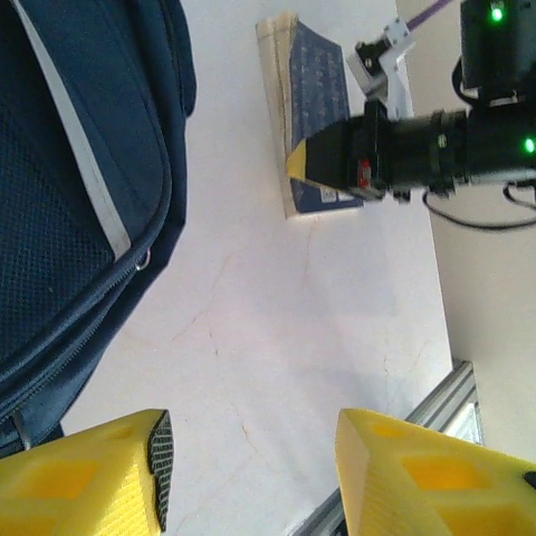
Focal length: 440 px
[request] If the book at [302, 61] were slid right in the camera's view with the gripper held still, would the two get closer?
[reply] no
[request] Which thirds line would the navy fabric at [11, 296] have to cross the centre of the frame to reach: right or left?
[reply] right
[request] To remove the part of the navy fabric at [11, 296] from the shot by discarding one half, left or right, which half goes?
[reply] left
